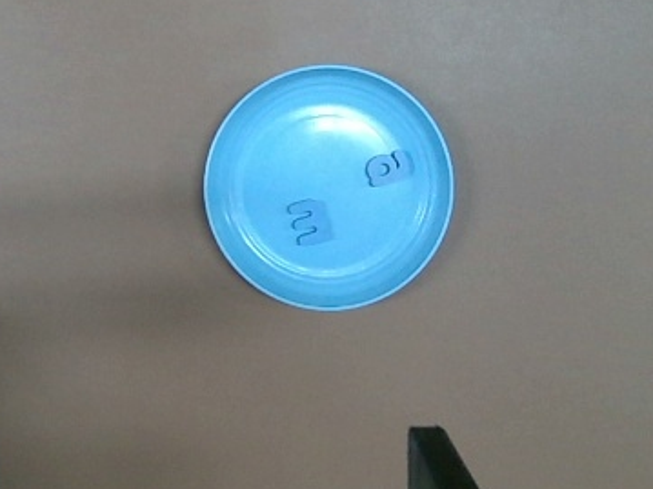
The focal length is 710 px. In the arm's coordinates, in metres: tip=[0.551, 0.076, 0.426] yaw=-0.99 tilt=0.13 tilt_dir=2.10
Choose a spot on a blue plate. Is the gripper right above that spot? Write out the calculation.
Blue plate: at (328, 169)
Spot straight below the gripper: (296, 199)
Offset right in the picture: about 0.026 m
Offset up in the picture: about 0.025 m
Picture right, in the arm's axes = (cos(yaw), sin(yaw)) = (cos(-0.99), sin(-0.99)) = (0.549, -0.836)
Picture up, in the arm's axes = (-sin(yaw), cos(yaw)) = (0.836, 0.549)
Move = offset right * picture right + offset up * picture up = 0.026 * (0.549, -0.836) + 0.025 * (0.836, 0.549) = (0.035, -0.008) m
Target = tip + move = (0.551, 0.076) + (0.035, -0.008) = (0.586, 0.068) m
Distance to move = sqrt(0.035^2 + (-0.008)^2) = 0.036 m
Lined up (within 0.02 m)? 0.036 >= 0.02, so no
